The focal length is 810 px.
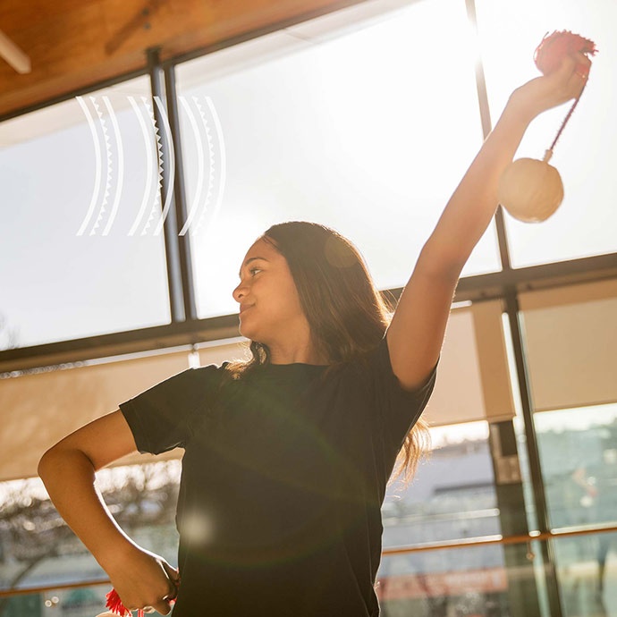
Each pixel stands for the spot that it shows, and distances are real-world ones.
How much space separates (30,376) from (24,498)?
673 millimetres

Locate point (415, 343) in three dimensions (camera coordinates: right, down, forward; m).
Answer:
(0.14, 0.05, 1.03)

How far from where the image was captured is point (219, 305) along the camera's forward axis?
163 inches

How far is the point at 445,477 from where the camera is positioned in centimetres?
368

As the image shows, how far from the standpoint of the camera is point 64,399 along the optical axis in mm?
4301

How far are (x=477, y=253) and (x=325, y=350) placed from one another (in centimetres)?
271

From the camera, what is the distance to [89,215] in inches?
178

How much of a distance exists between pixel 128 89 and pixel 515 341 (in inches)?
101

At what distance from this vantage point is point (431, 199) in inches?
153

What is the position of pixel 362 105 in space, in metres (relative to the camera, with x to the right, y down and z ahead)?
(0.27, -1.02, 4.06)

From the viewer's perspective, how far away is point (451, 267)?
1.01m

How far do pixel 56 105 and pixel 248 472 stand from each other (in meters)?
4.24

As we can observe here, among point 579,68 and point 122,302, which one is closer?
point 579,68

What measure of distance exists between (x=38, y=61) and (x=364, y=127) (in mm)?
1960

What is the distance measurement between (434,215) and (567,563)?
1674mm

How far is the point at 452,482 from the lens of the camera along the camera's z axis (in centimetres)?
367

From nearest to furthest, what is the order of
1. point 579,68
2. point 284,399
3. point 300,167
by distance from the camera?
point 579,68
point 284,399
point 300,167

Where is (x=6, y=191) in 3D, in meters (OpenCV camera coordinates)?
(-1.78, -0.69, 4.77)

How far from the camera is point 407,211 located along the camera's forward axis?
12.9 feet

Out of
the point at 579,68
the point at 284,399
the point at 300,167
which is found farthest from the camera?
the point at 300,167

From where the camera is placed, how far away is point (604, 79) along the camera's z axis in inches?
147

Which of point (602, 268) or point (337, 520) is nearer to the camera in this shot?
point (337, 520)

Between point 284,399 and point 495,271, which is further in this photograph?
point 495,271
